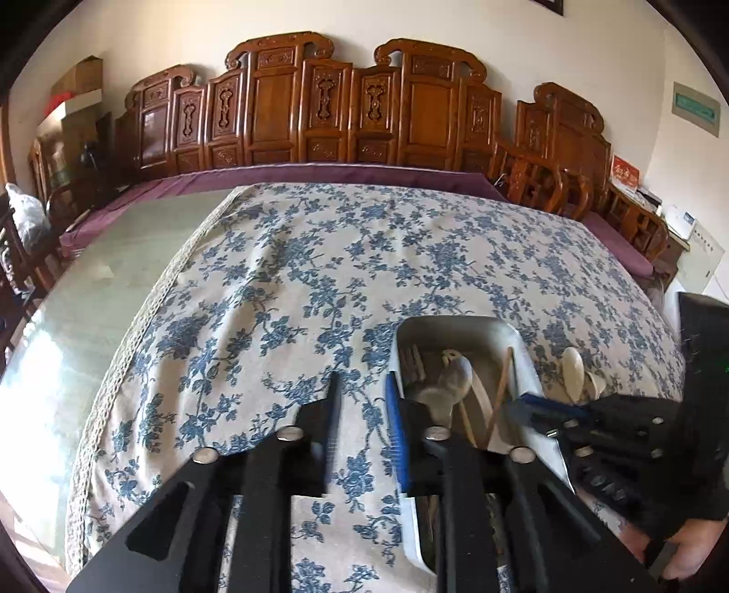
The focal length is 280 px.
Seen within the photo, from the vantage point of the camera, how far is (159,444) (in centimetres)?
18.1

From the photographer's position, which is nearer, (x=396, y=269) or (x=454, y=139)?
(x=396, y=269)

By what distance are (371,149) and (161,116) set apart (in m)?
1.159

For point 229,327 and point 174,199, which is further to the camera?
point 174,199

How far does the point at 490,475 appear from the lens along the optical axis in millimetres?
63

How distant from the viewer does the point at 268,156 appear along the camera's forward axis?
1096 mm

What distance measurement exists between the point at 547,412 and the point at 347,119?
50.07 inches

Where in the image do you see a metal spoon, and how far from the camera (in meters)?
(449,381), 0.238 meters

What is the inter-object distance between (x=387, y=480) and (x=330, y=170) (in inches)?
42.35

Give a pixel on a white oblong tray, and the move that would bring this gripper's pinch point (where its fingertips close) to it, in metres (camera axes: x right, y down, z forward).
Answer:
(455, 326), offset (0.086, -0.020, 0.122)

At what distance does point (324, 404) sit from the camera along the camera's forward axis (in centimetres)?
9.8

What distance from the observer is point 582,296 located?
0.376m

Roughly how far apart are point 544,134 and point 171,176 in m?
1.940

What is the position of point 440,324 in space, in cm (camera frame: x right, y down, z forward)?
(7.0, 1.3, 25.0)

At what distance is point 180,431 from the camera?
0.646 feet

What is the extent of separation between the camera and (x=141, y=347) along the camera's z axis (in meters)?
0.251

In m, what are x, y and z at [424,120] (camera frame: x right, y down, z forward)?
(0.270, -0.843, 1.019)

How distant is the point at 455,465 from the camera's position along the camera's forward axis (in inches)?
2.48

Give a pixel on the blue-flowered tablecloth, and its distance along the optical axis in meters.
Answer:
(318, 273), 0.359 meters

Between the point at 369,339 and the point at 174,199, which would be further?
the point at 174,199
